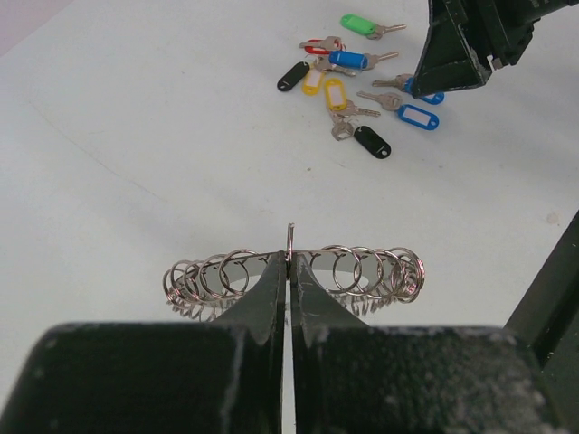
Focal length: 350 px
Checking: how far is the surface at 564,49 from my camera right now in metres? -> 0.426 m
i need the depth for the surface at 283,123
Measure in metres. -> 0.415 m
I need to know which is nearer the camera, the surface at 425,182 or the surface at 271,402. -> The surface at 271,402
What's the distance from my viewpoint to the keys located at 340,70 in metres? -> 0.431 m
